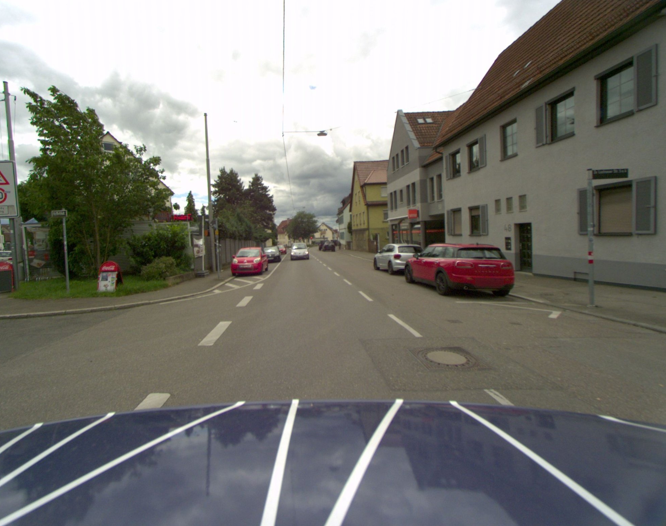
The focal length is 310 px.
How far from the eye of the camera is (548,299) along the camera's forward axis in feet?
29.1

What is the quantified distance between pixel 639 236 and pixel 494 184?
6.09m

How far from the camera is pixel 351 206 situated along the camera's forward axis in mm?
46930

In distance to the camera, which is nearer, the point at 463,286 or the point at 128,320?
the point at 128,320

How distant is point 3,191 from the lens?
9.19m

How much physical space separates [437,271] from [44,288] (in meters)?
13.6

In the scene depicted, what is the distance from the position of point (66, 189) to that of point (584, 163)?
1685 centimetres

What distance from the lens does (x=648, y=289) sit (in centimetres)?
877

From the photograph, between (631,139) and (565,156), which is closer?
(631,139)

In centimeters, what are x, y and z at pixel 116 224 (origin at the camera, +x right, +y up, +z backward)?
(-849, 148, -1094)

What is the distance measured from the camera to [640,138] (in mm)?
8608

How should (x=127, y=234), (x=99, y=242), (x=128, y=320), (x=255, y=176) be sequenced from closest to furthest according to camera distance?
1. (x=128, y=320)
2. (x=127, y=234)
3. (x=99, y=242)
4. (x=255, y=176)

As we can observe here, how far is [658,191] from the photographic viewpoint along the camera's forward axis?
27.3 ft

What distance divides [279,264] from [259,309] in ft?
52.8

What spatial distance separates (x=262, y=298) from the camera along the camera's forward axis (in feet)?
30.9

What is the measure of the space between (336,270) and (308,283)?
15.5 ft

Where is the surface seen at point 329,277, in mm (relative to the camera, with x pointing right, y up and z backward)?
(-287, -604, -13771)

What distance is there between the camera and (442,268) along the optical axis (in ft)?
28.9

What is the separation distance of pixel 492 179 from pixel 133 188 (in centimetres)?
1493

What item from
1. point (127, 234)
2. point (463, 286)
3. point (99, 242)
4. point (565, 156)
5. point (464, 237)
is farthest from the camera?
point (464, 237)

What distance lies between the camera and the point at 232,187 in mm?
43732

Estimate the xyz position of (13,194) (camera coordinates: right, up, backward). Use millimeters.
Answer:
(-11149, 2343, -9287)

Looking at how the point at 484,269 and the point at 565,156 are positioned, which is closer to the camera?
the point at 484,269
